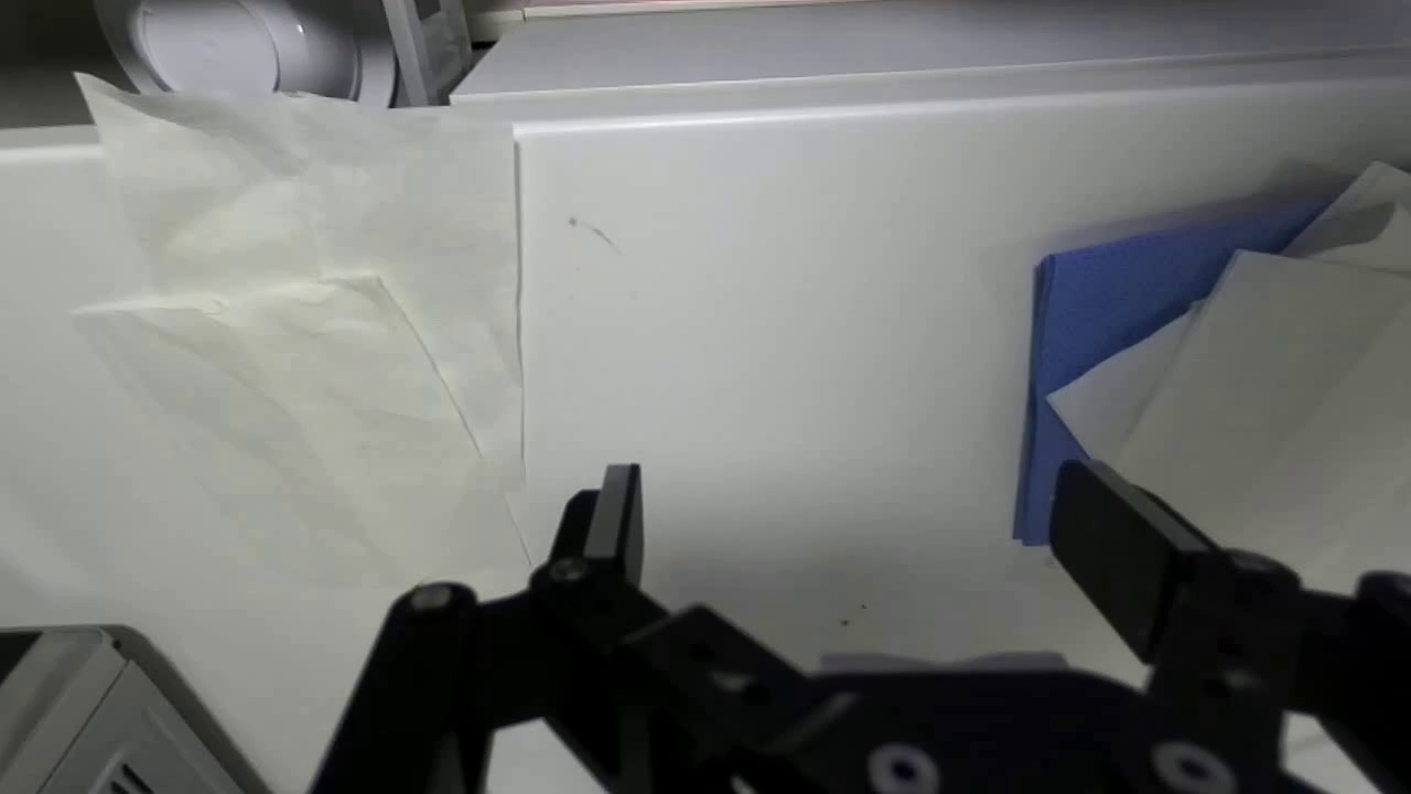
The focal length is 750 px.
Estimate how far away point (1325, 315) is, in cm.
32.0
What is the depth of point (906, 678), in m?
0.085
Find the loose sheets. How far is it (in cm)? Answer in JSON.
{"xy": [320, 365], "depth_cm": 34.7}
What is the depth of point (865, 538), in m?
0.422
